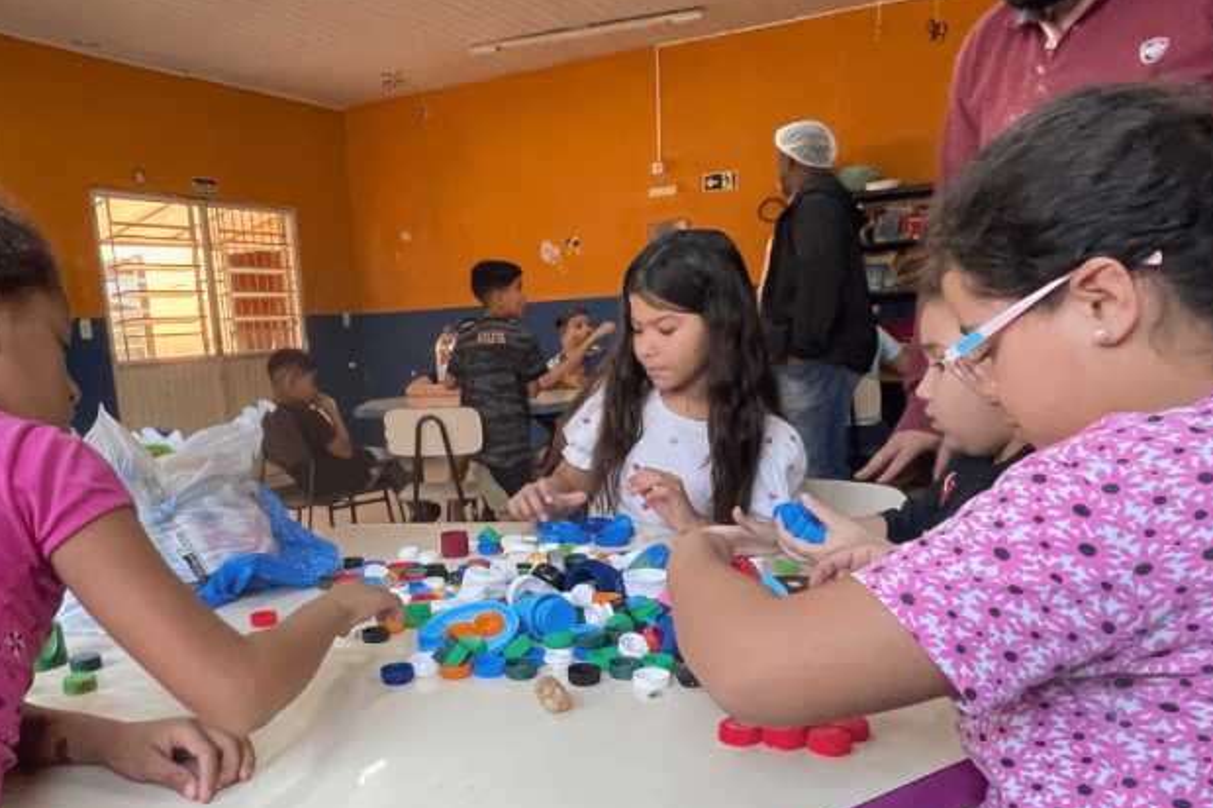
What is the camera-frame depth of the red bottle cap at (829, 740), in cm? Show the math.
Opposite edges: (806, 741), (853, 741)
Physical size across the view: about 3.8 cm
Size in pixels = 853 - 806 = 47 px
Focal length: about 960 px
Depth = focal length * physical size / size in pixels = 960 * 3.8 / 47 = 77.6 cm
